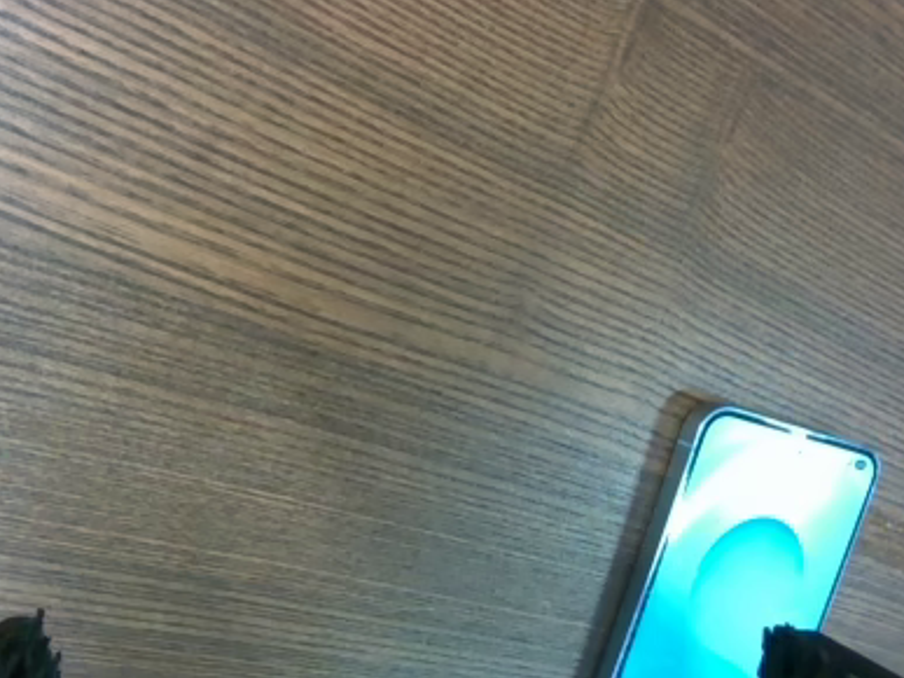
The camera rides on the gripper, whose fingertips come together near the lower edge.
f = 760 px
the phone left or right of hand: right
gripper advance to level with the phone (cm): 10.7
